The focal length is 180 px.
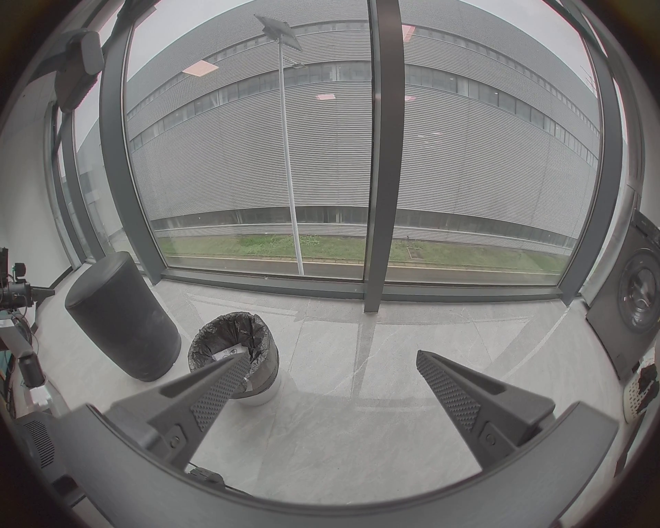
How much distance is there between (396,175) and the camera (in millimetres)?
461

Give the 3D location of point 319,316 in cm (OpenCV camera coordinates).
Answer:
(-4.6, 22.8, 77.1)

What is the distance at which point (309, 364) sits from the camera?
23.25 inches

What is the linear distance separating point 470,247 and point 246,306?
1.116 meters

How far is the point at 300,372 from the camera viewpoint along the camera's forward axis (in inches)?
22.25

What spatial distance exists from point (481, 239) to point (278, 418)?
1.070 m

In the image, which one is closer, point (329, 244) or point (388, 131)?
point (388, 131)

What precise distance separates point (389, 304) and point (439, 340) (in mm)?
275

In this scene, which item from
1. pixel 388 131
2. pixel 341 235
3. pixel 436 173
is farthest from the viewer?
pixel 341 235

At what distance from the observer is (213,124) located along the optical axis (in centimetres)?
54.1

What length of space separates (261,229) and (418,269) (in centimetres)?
77.7

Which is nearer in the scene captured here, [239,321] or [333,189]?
[239,321]

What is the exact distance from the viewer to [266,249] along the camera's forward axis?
869mm

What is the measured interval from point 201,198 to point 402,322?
3.692 feet

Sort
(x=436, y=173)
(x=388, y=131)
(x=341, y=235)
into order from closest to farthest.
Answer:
(x=388, y=131) < (x=436, y=173) < (x=341, y=235)

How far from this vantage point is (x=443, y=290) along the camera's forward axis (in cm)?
79.7

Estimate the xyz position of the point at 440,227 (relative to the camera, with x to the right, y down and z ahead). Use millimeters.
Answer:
(471, -160, 677)

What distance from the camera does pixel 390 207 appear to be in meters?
0.515

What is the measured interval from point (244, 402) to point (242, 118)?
100.2cm

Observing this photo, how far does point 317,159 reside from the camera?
2.003 feet

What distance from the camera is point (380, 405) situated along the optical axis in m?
0.458

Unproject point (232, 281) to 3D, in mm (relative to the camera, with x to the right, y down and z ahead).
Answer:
(-541, 93, 919)
